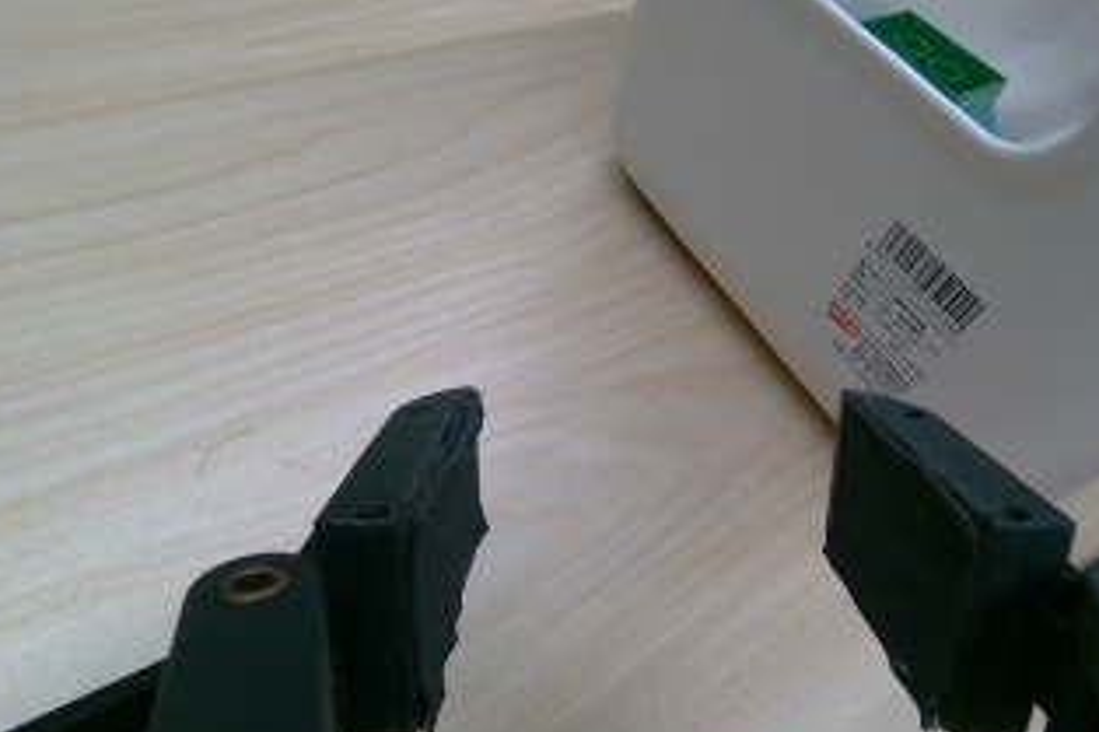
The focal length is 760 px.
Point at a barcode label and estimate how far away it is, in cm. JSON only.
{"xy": [957, 306], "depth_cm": 14.2}
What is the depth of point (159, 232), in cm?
19.1
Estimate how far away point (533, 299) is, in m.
0.20
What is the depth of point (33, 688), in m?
0.13
